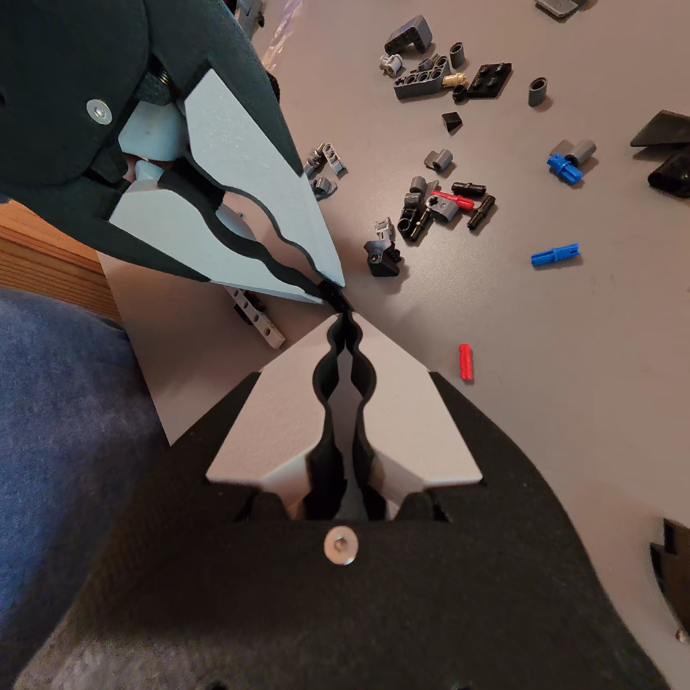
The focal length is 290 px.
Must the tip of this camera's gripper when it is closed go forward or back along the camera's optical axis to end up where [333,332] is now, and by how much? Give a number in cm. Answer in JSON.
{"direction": "back", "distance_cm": 3.5}

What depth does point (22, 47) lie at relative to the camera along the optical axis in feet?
0.243

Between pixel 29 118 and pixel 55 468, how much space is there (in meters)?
0.173

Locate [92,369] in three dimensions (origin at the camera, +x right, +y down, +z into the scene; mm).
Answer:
(-191, 18, 218)

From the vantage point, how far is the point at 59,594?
0.148m

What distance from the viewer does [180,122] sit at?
0.367 feet

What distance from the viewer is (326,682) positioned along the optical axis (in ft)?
0.120

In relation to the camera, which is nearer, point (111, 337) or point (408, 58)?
point (408, 58)

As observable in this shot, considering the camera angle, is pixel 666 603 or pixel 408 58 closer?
pixel 666 603

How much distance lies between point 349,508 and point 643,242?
0.163 m

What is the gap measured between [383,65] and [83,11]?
0.582 ft

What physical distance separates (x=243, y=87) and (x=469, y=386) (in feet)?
0.451

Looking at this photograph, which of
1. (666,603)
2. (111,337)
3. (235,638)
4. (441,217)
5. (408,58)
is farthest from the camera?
(111,337)

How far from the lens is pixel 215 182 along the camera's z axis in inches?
4.27

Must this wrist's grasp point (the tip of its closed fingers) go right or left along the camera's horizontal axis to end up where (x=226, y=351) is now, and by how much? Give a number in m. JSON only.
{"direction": "left", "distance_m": 0.087}

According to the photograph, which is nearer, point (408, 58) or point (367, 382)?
point (367, 382)

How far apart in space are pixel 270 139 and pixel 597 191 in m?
0.132

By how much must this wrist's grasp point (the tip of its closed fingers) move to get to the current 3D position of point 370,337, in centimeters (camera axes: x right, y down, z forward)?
(0.9, 1.2, -4.0)

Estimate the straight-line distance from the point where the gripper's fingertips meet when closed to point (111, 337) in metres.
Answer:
0.239

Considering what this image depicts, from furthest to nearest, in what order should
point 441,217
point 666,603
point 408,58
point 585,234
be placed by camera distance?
point 408,58 → point 441,217 → point 585,234 → point 666,603

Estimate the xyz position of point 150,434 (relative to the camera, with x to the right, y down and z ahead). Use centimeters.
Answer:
(-14.6, 6.7, 21.7)

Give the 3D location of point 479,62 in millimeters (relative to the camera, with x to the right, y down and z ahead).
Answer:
(75, -157, 161)

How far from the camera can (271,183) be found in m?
0.114

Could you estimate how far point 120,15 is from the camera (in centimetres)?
7.5

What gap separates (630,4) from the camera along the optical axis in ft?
0.422

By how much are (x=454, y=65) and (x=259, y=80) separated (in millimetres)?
139

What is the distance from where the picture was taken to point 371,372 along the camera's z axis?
97 mm
